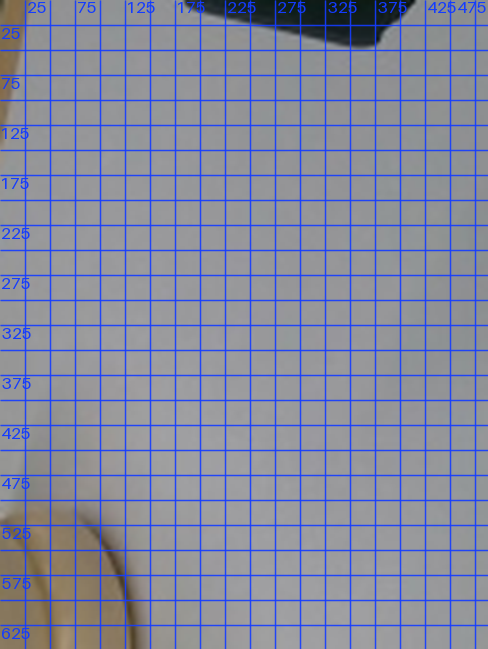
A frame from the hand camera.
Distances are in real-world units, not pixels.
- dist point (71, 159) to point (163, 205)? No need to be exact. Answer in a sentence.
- I get 8 centimeters.
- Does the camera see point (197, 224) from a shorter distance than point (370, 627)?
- No.
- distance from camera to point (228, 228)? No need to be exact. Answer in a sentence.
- The camera is 27 centimeters from point (228, 228).
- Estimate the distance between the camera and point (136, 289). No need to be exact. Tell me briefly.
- Somewhere near 30 centimeters.
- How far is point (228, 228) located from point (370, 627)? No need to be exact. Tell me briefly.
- Estimated: 13 centimeters.
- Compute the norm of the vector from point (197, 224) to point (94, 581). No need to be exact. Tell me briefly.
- Roughly 12 centimeters.
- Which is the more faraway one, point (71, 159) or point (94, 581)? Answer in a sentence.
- It would be point (71, 159).
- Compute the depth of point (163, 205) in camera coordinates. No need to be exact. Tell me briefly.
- Maybe 30 centimeters.
